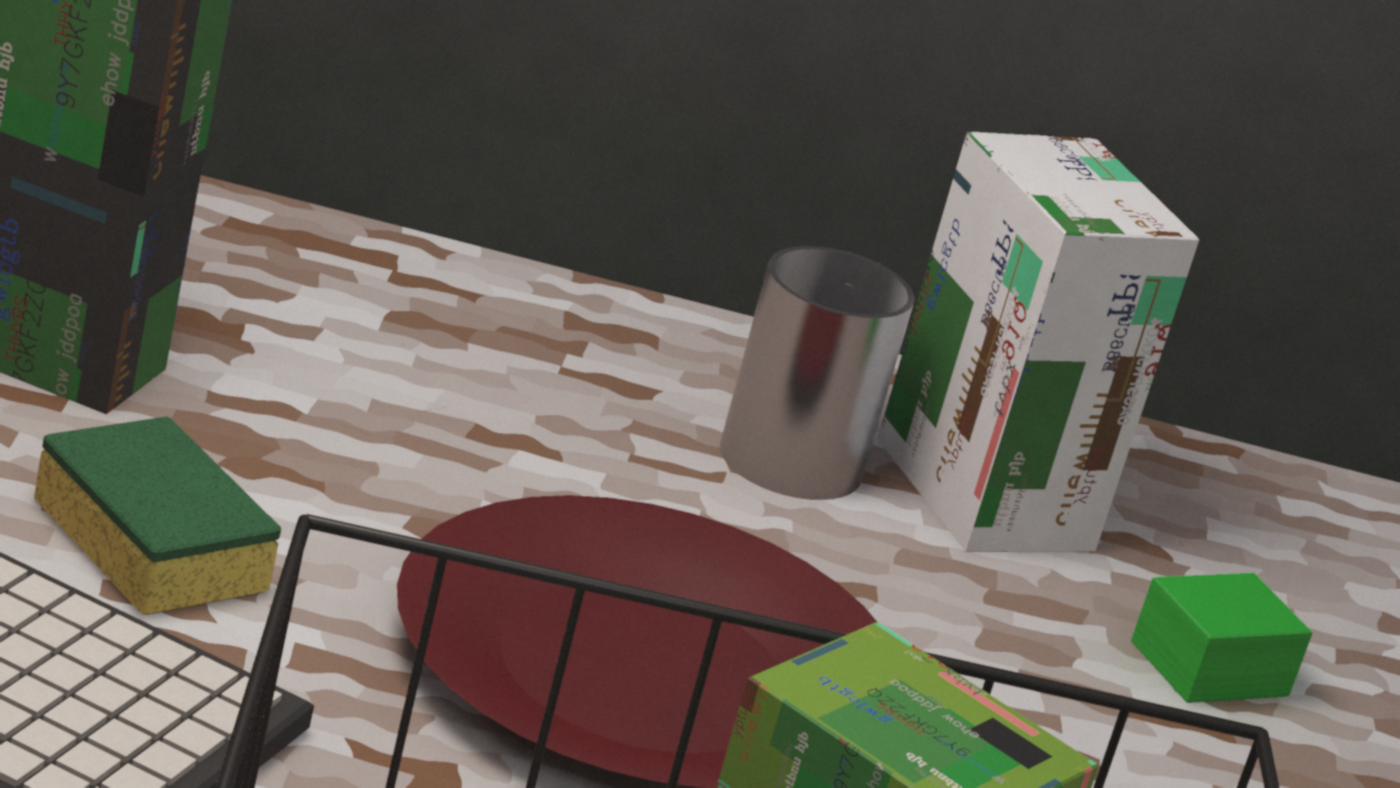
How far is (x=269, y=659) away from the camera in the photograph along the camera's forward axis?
1030mm

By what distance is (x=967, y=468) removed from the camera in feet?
4.83

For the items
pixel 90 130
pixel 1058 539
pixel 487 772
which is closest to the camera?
pixel 487 772

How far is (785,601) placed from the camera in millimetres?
1374

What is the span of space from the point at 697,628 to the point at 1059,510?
209 millimetres

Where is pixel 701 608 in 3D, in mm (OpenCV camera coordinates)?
(1, 72, 1117)

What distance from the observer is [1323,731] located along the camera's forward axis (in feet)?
4.62

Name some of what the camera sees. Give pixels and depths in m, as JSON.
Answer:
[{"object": "plate", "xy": [614, 638], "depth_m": 1.333}, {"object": "block", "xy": [1221, 637], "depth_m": 1.388}]

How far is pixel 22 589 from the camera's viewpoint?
1.24 meters

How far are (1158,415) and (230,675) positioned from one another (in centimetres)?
74.4

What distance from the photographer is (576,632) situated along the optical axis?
1.33 meters

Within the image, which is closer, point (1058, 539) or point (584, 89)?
point (1058, 539)

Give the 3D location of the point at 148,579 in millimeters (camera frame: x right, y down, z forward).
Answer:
(-210, 71, 1267)

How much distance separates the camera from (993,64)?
5.733ft

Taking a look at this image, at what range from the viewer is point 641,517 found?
1.40 metres

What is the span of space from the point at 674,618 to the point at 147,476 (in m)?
0.22

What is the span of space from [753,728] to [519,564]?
0.13m

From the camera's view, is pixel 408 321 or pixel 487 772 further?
pixel 408 321
